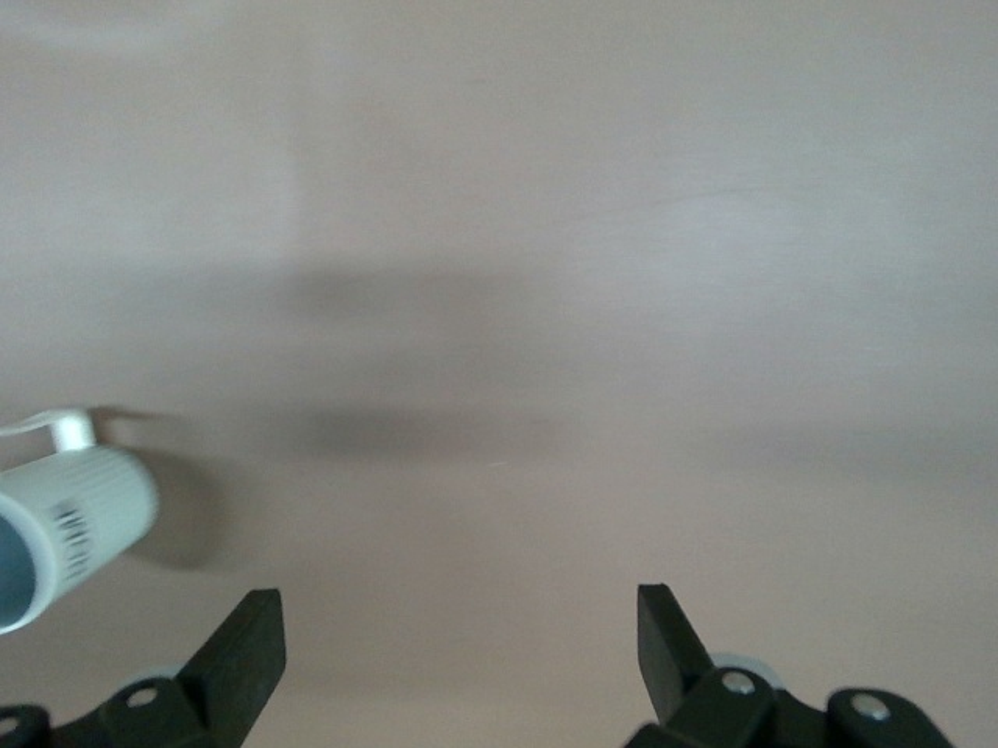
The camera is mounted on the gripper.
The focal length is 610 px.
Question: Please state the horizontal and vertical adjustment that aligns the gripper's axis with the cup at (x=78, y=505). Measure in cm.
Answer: left by 23.4 centimeters; down by 3.7 centimeters

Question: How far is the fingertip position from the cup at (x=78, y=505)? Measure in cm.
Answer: about 29.9 centimeters

